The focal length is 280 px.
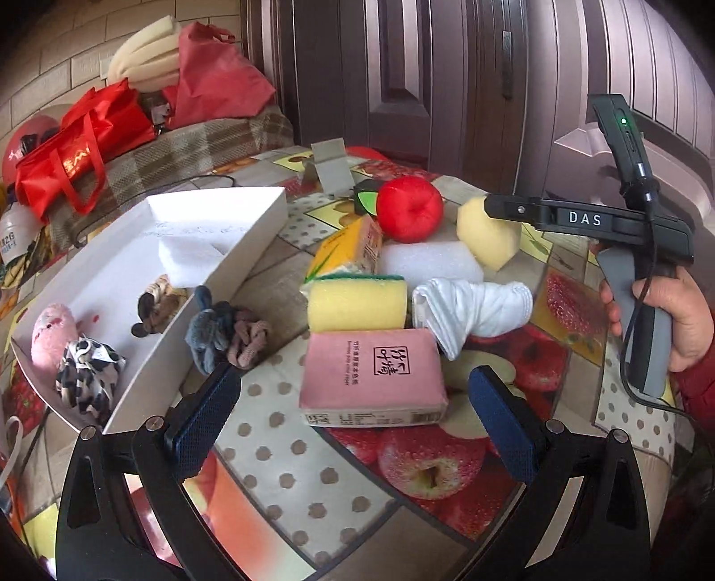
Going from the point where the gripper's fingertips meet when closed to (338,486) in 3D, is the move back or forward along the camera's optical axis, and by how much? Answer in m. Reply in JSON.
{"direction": "back", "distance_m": 0.020}

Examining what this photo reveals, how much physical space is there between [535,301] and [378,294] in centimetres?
15.0

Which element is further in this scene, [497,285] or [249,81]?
[249,81]

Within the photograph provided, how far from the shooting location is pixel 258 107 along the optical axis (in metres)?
0.554

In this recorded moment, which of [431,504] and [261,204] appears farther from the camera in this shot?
[261,204]

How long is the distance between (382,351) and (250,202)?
256mm

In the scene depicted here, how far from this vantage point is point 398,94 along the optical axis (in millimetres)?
614

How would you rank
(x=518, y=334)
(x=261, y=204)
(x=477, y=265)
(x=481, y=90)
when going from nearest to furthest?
1. (x=518, y=334)
2. (x=477, y=265)
3. (x=261, y=204)
4. (x=481, y=90)

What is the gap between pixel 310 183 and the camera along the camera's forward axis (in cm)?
41.6

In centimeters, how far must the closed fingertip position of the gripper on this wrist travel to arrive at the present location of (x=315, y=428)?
4.4

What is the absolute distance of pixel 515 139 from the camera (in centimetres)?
37.7

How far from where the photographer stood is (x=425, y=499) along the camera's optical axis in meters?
0.103

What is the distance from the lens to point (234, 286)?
210 millimetres

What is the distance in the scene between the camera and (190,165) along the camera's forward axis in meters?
0.551

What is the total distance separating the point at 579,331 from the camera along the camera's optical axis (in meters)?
0.172

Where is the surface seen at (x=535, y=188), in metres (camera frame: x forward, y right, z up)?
(0.491, 0.409, 0.234)

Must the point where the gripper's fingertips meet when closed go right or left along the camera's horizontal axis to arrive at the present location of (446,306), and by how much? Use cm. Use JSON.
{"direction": "right", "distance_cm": 5.2}

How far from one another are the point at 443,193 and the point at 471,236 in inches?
6.28

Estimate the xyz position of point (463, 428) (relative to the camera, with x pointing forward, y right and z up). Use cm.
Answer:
(13.0, 6.0, -7.5)

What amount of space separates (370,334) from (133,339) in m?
0.190

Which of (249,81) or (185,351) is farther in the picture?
(249,81)

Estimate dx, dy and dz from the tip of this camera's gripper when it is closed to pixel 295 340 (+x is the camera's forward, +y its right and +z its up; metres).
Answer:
(0.052, -0.040, 0.002)

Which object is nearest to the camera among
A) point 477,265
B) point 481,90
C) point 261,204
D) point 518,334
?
point 518,334

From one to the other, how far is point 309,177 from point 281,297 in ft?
0.873

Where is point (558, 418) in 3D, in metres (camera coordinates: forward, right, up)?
(0.123, 0.128, -0.079)

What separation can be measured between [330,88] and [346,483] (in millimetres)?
932

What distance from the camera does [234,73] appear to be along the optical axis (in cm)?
48.2
